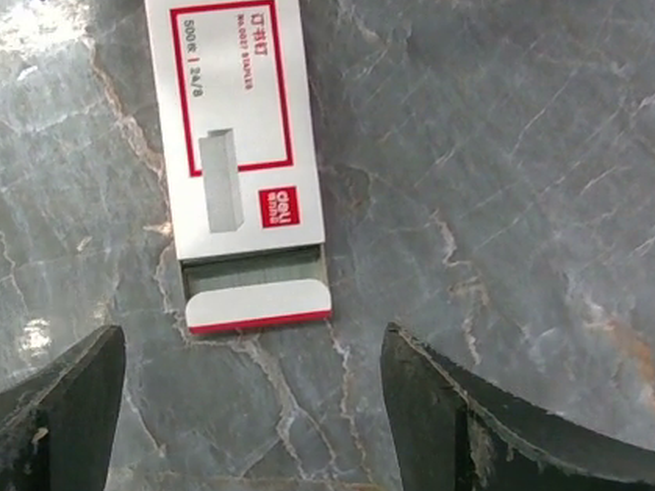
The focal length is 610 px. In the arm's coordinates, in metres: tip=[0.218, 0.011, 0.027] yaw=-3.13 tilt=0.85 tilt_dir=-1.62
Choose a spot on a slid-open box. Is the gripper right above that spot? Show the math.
Slid-open box: at (225, 39)
Going straight down, the gripper lands at: (246, 331)
Error right in the image ≈ -0.004 m
Error up in the image ≈ 0.076 m
Image right, in the arm's axes = (cos(yaw), sin(yaw)) = (cos(-3.13), sin(-3.13)) = (-1.000, -0.012)
Image up, in the arm's axes = (-sin(yaw), cos(yaw)) = (0.012, -1.000)
Move = error right × image right + error up × image up = -0.004 × (-1.000, -0.012) + 0.076 × (0.012, -1.000) = (0.005, -0.076) m
Target = tip + move = (0.218, 0.011) + (0.005, -0.076) = (0.223, -0.065) m
Length of the move = √(0.005² + (-0.076)²) = 0.076 m
Lined up (within 0.02 m)? 0.076 ≥ 0.02, so no
